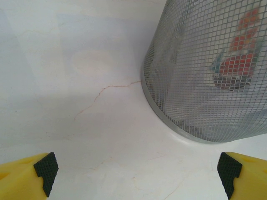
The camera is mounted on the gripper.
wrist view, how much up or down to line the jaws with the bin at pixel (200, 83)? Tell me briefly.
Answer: 1.7cm up in the wrist view.
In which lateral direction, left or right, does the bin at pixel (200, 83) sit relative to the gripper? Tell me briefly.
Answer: Right, judging by the image.
